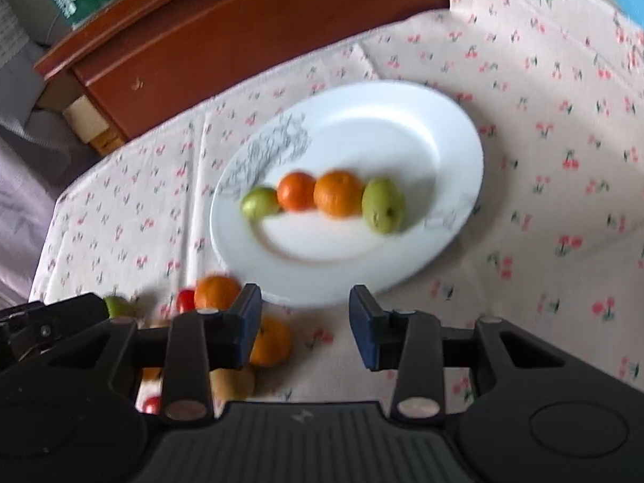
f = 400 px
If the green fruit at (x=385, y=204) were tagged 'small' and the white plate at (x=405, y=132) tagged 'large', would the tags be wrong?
No.

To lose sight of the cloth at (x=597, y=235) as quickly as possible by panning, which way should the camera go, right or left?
Left.

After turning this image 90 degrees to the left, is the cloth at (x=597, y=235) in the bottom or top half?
Top.

